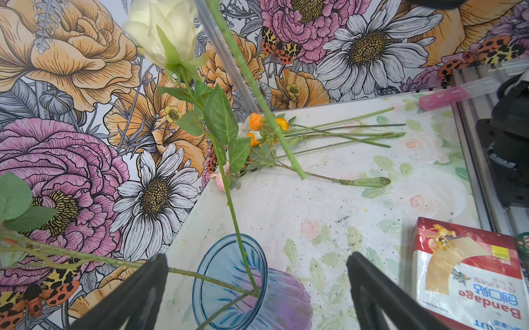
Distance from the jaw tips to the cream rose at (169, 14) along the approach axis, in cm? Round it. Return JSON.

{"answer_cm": 17}

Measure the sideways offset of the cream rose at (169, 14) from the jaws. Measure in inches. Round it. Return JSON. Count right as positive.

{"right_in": -3}

